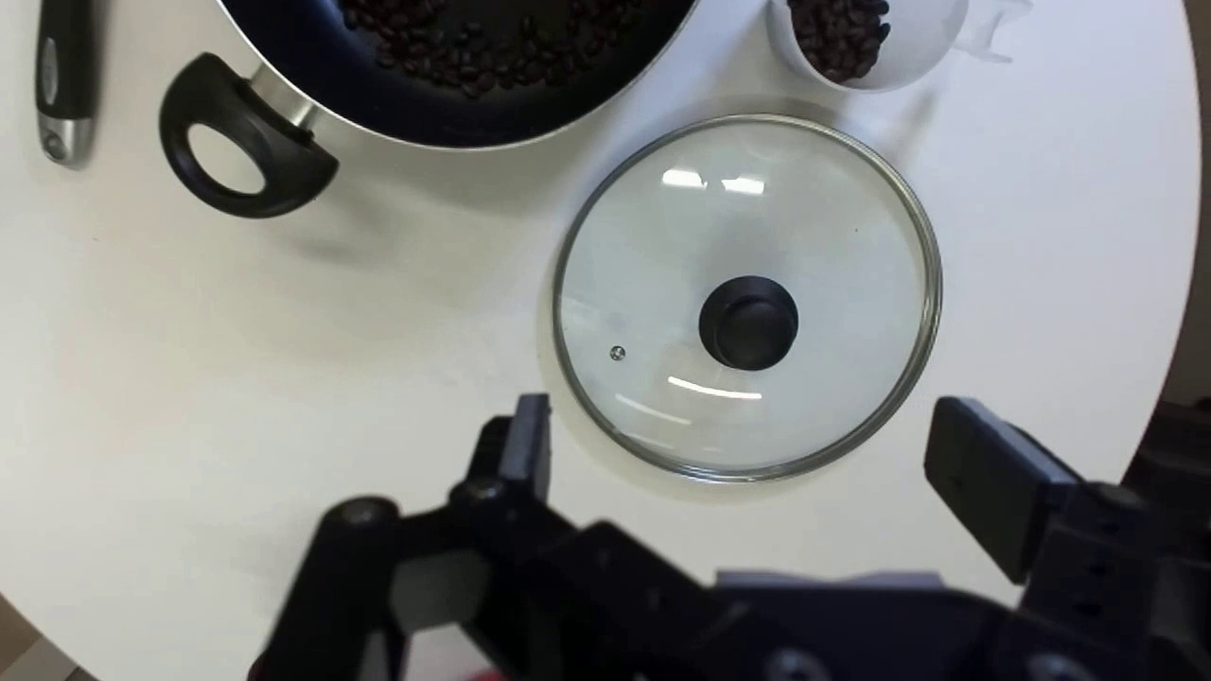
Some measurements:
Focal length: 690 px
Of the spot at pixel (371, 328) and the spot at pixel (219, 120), the spot at pixel (219, 120) is higher.
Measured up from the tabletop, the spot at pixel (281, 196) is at 104 millimeters.
